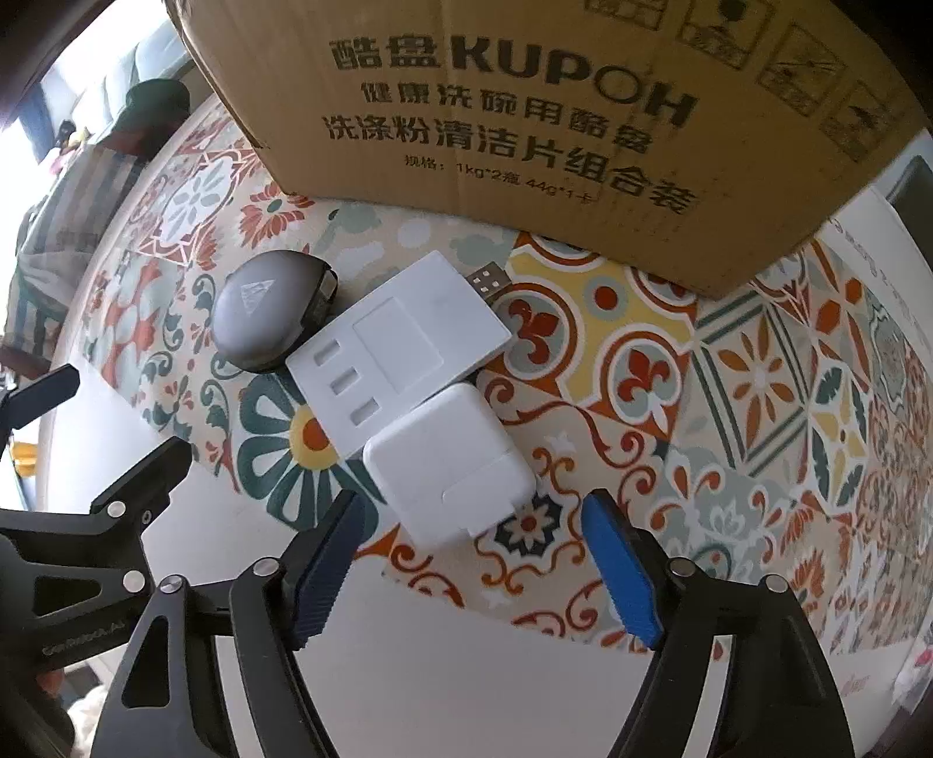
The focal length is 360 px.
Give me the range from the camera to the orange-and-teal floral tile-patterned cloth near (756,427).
133 mm
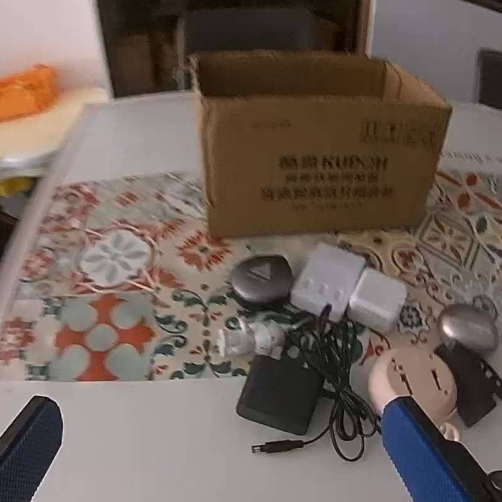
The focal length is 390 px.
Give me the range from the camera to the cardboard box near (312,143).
308 mm
